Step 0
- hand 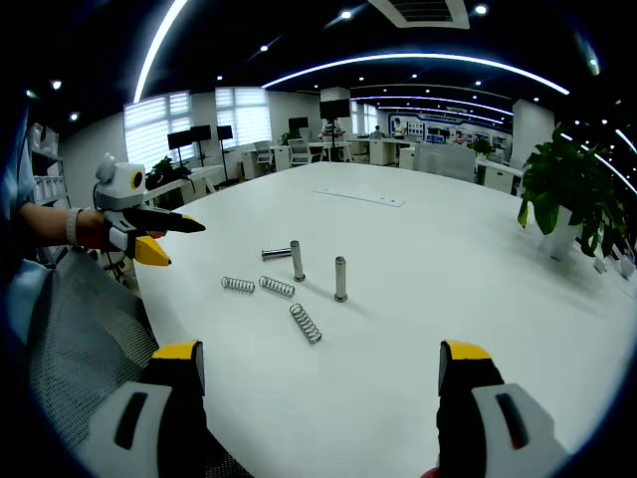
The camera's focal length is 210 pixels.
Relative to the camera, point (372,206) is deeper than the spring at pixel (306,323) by 313mm.
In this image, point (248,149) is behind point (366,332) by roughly 4205mm.
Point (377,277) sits 292mm from the camera.
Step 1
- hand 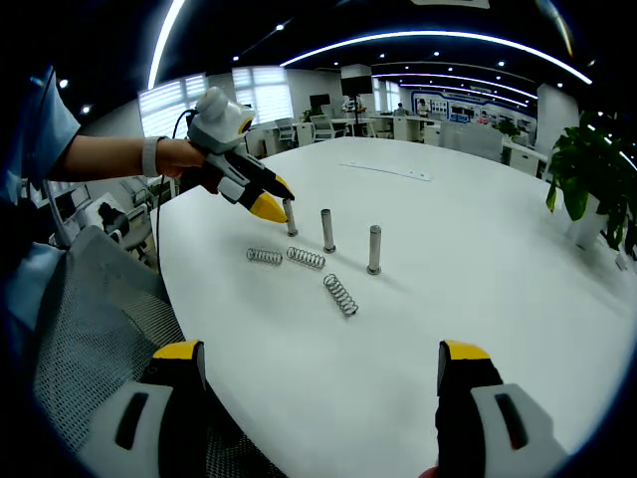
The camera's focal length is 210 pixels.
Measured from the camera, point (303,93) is 4461mm away.
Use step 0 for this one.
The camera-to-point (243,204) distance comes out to 623mm.
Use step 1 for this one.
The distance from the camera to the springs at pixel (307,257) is 270mm.
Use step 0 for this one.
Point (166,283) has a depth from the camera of 294mm.
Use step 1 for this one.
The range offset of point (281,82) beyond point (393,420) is 3849mm.
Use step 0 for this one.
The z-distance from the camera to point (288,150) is 3516mm.
